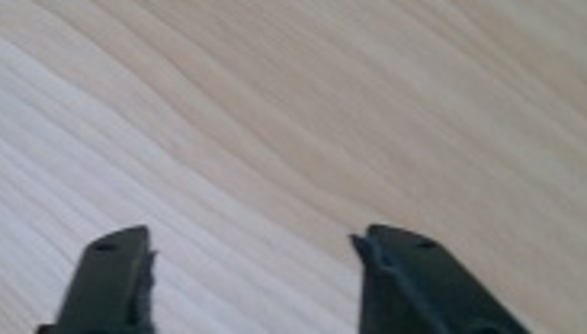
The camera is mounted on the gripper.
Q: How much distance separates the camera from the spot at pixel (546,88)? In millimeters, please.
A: 262 millimeters
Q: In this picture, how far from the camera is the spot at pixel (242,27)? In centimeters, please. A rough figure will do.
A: 24 centimeters
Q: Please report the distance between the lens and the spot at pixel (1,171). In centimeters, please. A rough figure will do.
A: 18 centimeters
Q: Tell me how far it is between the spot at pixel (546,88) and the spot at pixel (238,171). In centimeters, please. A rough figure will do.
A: 12 centimeters
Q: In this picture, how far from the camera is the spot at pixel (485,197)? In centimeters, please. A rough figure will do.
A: 22 centimeters
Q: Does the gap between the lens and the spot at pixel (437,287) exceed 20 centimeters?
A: No
